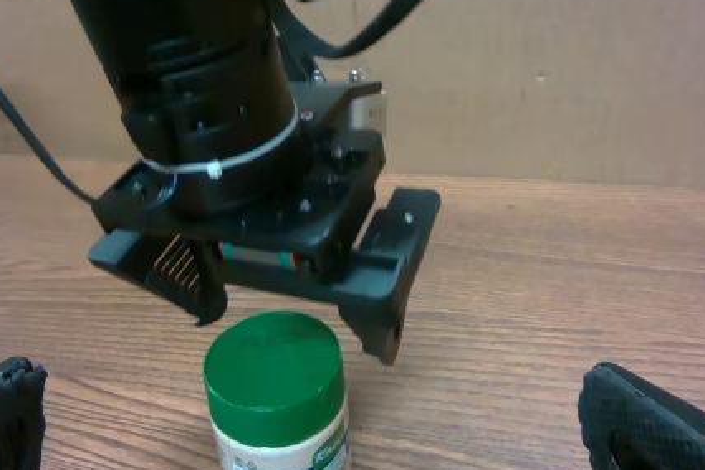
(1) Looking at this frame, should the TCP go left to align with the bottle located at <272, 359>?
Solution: Yes
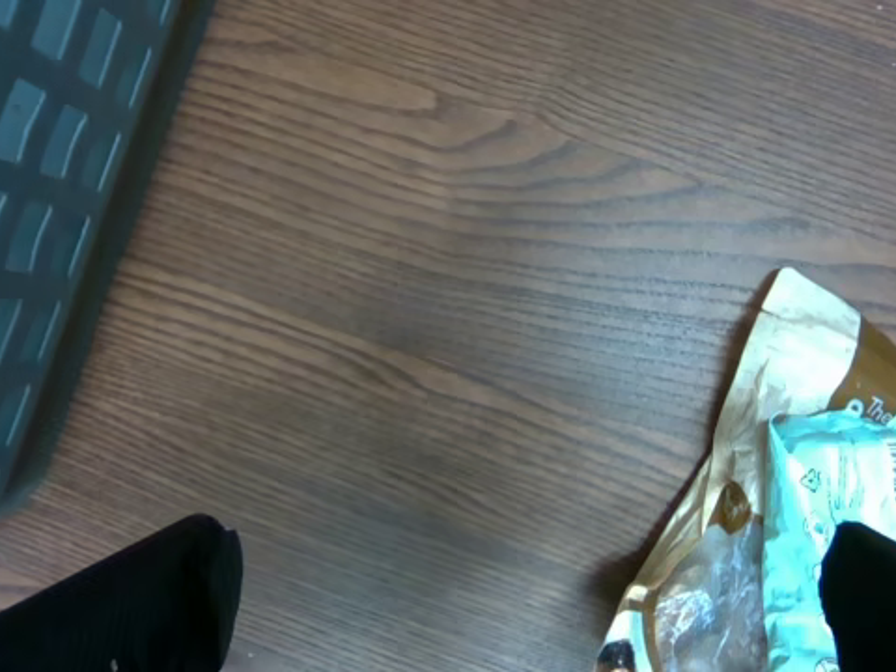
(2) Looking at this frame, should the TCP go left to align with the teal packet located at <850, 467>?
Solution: No
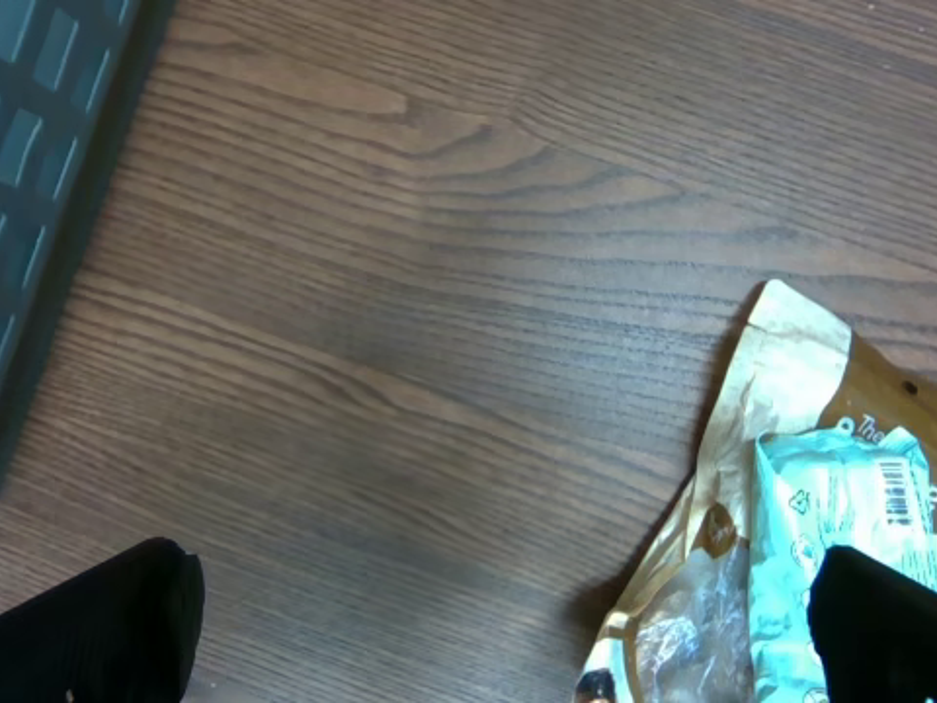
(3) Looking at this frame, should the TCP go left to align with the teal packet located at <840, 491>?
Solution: No
